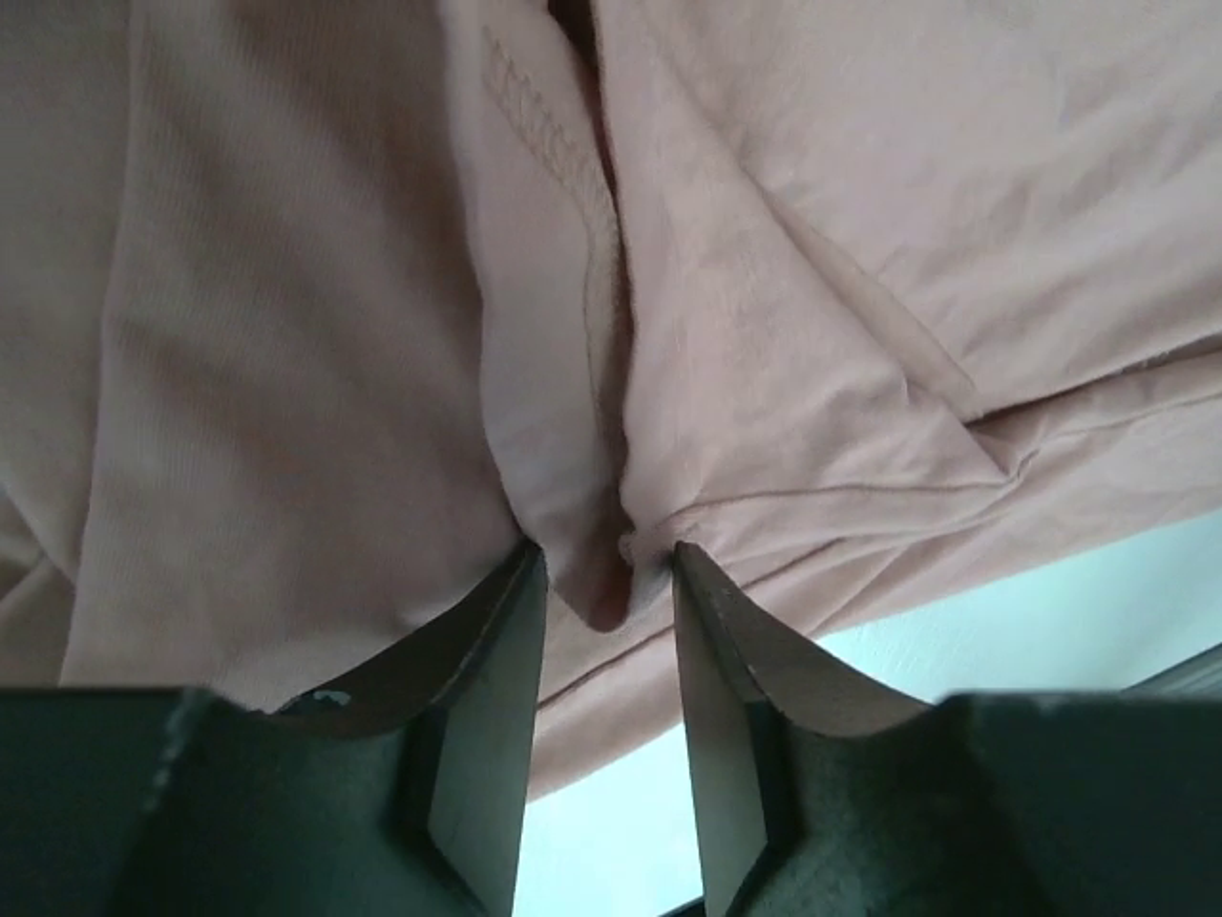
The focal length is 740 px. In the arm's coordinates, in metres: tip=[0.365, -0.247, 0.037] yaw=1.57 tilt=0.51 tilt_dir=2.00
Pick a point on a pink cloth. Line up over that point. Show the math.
Pink cloth: pixel (833, 295)
Where the gripper would land: (589, 558)
Error right in the picture ≈ 0.053 m
Error up in the picture ≈ 0.046 m
Picture right, in the arm's axes = (cos(yaw), sin(yaw)) = (cos(1.57), sin(1.57)) = (0.001, 1.000)
Picture up, in the arm's axes = (-sin(yaw), cos(yaw)) = (-1.000, 0.001)
Move = error right × picture right + error up × picture up = 0.053 × (0.001, 1.000) + 0.046 × (-1.000, 0.001) = (-0.046, 0.053) m
New position = tip + move = (0.365, -0.247) + (-0.046, 0.053) = (0.319, -0.194) m
Length of the move = √((-0.046)² + 0.053²) = 0.070 m
Lined up before moving (within 0.02 m)? 0.070 ≥ 0.02, so no
